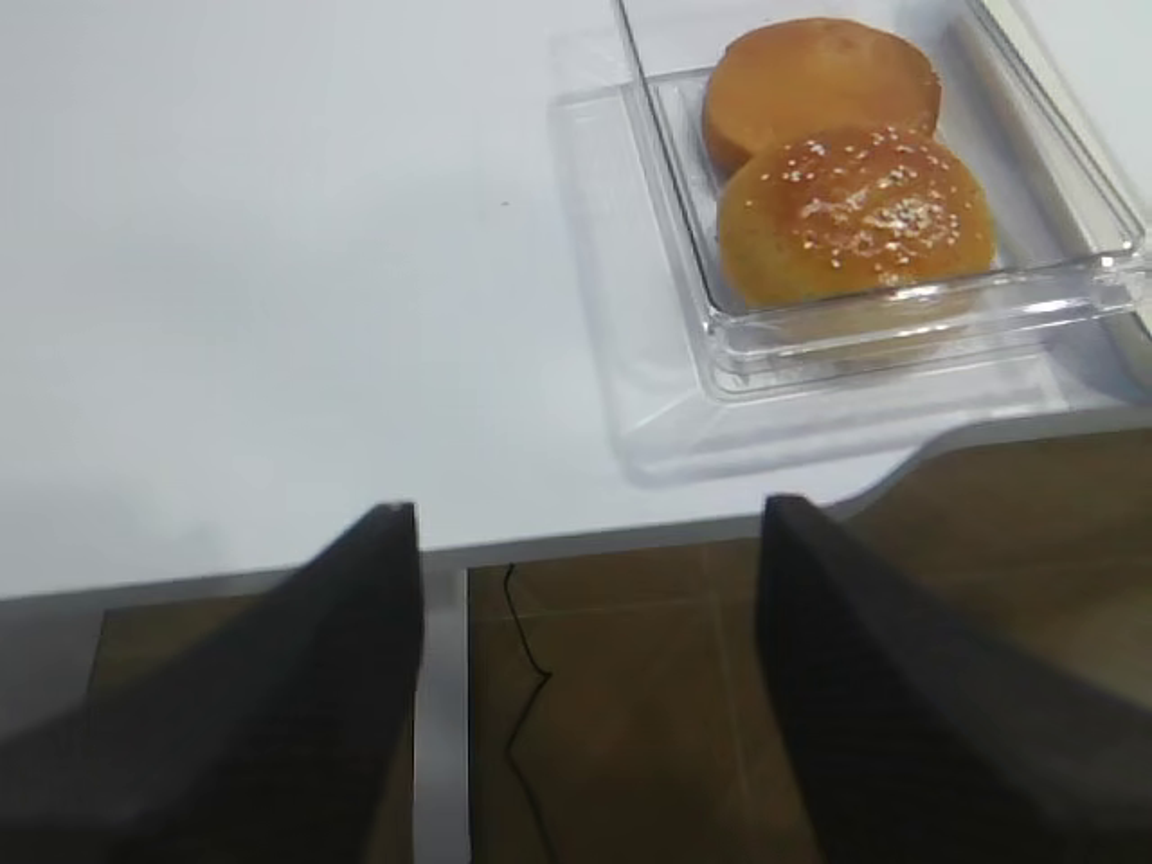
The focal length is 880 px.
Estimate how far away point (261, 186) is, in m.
0.382
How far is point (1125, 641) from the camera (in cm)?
103.9
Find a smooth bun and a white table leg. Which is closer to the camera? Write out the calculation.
Smooth bun: pixel (794, 80), depth: about 35.9 cm
White table leg: pixel (441, 836), depth: about 97.4 cm
Depths: 35.9 < 97.4
Answer: smooth bun
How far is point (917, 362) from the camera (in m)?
0.305
